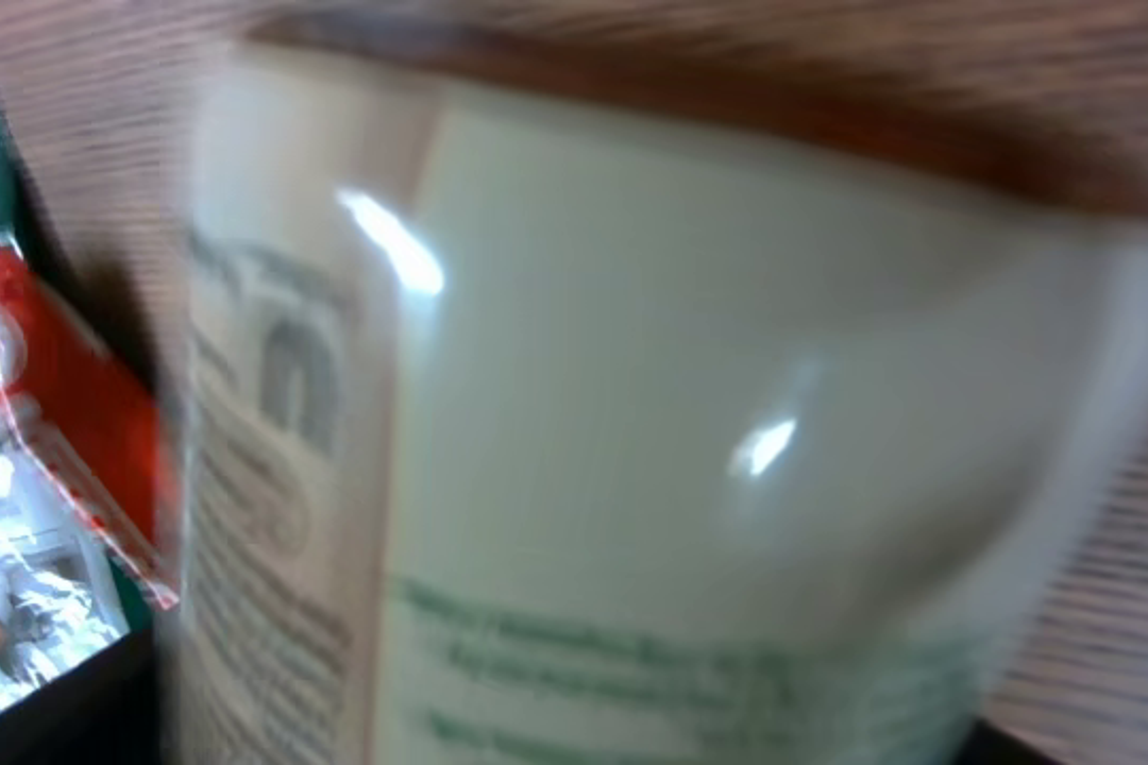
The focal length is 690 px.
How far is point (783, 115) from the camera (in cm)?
8.0
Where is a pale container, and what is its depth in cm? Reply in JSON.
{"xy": [672, 426], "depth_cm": 9.3}
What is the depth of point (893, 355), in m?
0.081
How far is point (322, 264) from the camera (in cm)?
10.9
